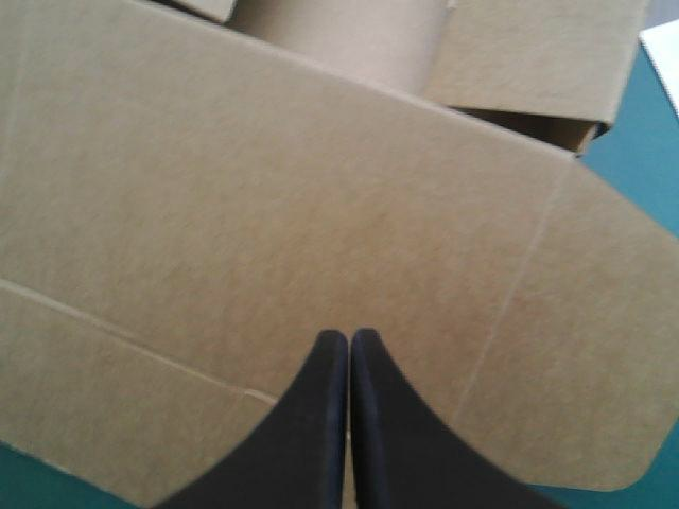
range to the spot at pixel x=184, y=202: 180 millimetres.
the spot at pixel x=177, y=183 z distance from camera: 179 millimetres.
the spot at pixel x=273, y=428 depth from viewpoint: 79 millimetres.
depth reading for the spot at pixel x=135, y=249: 187 millimetres.
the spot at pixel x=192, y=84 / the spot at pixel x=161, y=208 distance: 44 millimetres.
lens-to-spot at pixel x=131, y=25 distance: 171 millimetres.
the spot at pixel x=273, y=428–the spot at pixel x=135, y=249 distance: 127 millimetres.
